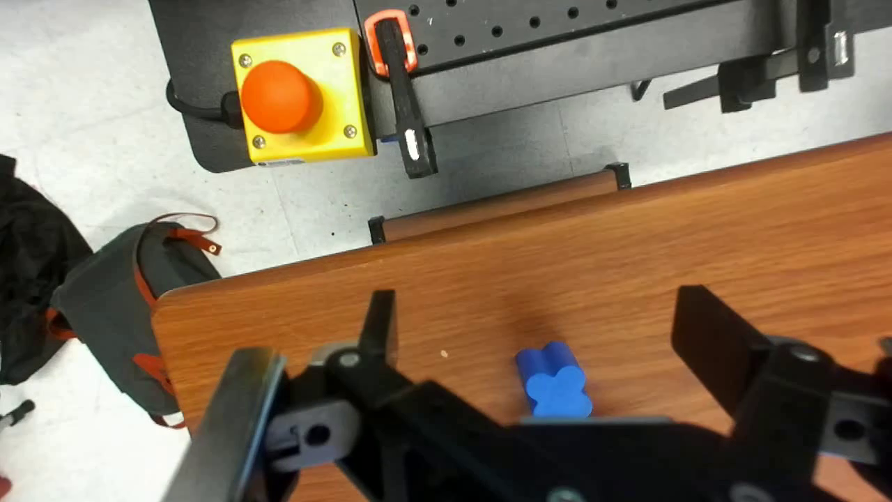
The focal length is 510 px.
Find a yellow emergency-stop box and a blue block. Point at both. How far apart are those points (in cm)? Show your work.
Yellow emergency-stop box: pixel (320, 53), depth ~ 29.9 cm
Blue block: pixel (552, 375), depth ~ 31.0 cm
Difference in the image plane ~ 23.6 cm
Depth difference = 31.0 - 29.9 = 1.1 cm
Total distance = sqrt(difference in the image plane**2 + depth difference**2) = sqrt(23.6**2 + 1.1**2) = 23.6 cm
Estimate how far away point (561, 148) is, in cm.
103.8
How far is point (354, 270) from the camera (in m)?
0.34
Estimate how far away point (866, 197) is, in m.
0.33
